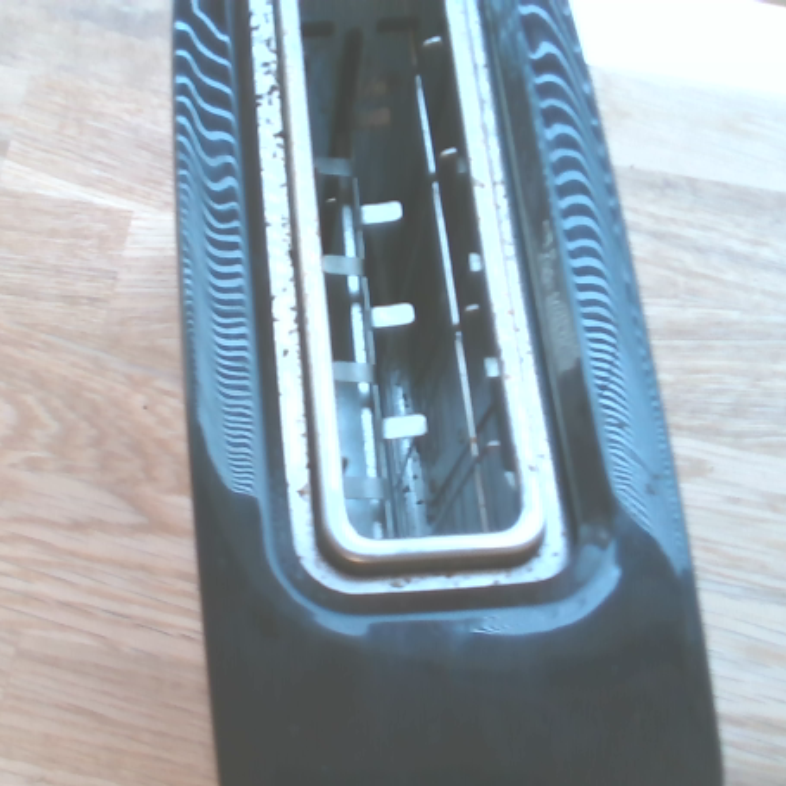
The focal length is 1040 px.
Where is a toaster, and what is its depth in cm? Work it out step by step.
Location: (453, 622)
Endpoints: (188, 434), (658, 397)
Span in pixels = √((658 − 188)² + (434 − 397)²) = 471 px
Actual span ≈ 7.8 cm
Depth = focal length × actual span / span in pixels = 1040 × 7.8 / 471 = 17.2 cm
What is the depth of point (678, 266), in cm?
34.2
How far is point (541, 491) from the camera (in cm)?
16.9
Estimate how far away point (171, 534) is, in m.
0.312
